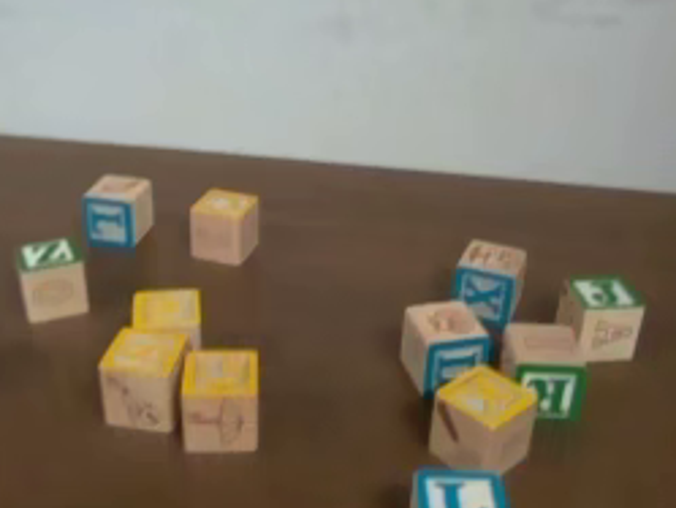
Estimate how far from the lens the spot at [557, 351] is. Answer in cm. Around 38.8 centimetres.
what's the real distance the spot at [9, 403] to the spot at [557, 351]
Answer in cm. Around 24.4 centimetres.
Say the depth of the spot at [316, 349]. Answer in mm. Around 436 millimetres.
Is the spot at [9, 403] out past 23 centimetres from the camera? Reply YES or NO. YES.
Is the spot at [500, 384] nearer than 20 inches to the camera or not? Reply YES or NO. YES.
